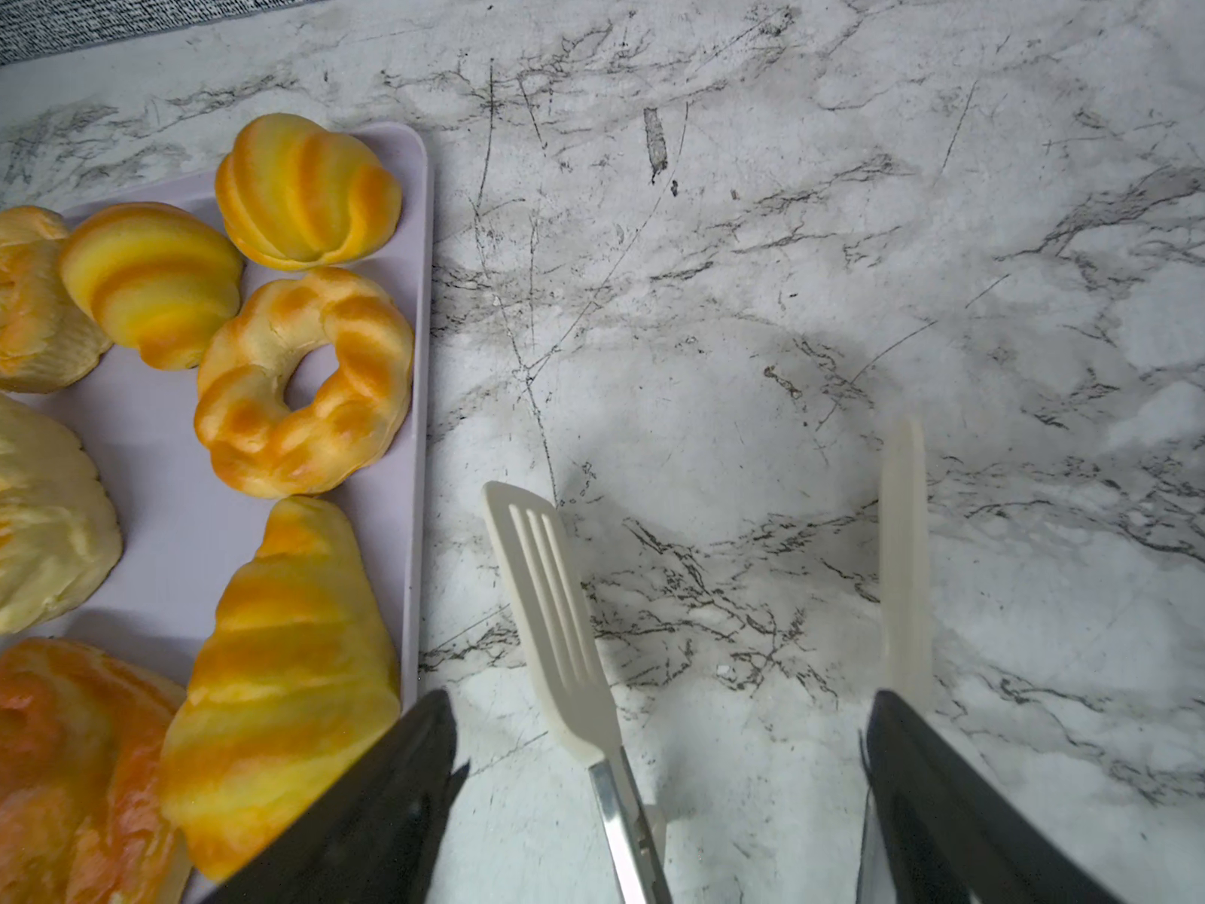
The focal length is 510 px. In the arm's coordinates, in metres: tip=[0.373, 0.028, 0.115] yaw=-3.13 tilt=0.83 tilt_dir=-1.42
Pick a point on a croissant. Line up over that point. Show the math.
Croissant: at (306, 193)
Spot straight below the gripper: (710, 684)
Gap right in the picture ≈ -0.184 m
Gap up in the picture ≈ 0.197 m
Picture right, in the arm's axes = (cos(yaw), sin(yaw)) = (cos(-3.13), sin(-3.13)) = (-1.000, -0.012)
Picture up, in the arm's axes = (-sin(yaw), cos(yaw)) = (0.012, -1.000)
Move = gap right × picture right + gap up × picture up = -0.184 × (-1.000, -0.012) + 0.197 × (0.012, -1.000) = (0.186, -0.195) m
Target = tip + move = (0.373, 0.028) + (0.186, -0.195) = (0.559, -0.167) m
Distance to move = √(0.186² + (-0.195)²) = 0.269 m
Lined up before the move (within 0.02 m)? 0.269 ≥ 0.02, so no
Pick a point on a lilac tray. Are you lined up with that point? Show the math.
Lilac tray: at (191, 525)
Spot straight below the gripper: (710, 684)
Gap right in the picture ≈ -0.247 m
Gap up in the picture ≈ 0.060 m
Picture right, in the arm's axes = (cos(yaw), sin(yaw)) = (cos(-3.13), sin(-3.13)) = (-1.000, -0.012)
Picture up, in the arm's axes = (-sin(yaw), cos(yaw)) = (0.012, -1.000)
Move = gap right × picture right + gap up × picture up = -0.247 × (-1.000, -0.012) + 0.060 × (0.012, -1.000) = (0.248, -0.057) m
Target = tip + move = (0.373, 0.028) + (0.248, -0.057) = (0.621, -0.029) m
Distance to move = √(0.248² + (-0.057)²) = 0.254 m
Lined up (within 0.02 m)? 0.254 ≥ 0.02, so no
